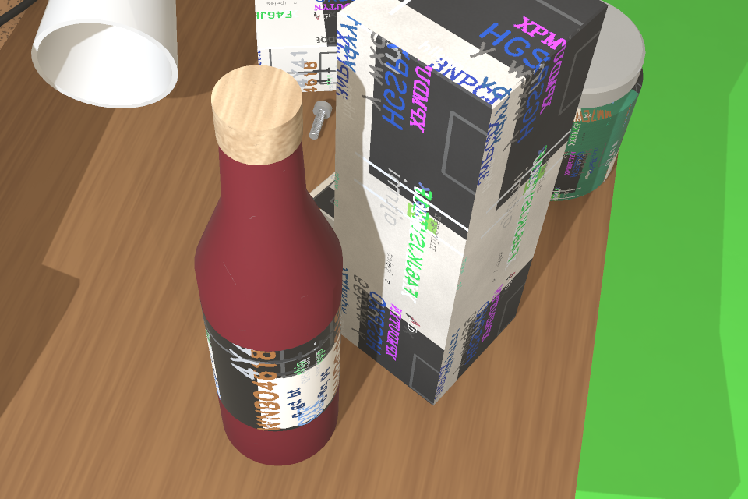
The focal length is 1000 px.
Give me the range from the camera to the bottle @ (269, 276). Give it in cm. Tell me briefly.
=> Estimated at 37.6 cm.
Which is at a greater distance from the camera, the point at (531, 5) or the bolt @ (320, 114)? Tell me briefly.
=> The bolt @ (320, 114) is further away.
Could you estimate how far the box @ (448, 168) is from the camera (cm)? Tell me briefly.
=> Maybe 38.1 cm.
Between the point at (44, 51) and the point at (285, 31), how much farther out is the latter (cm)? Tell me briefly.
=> 8.6 cm, approximately.
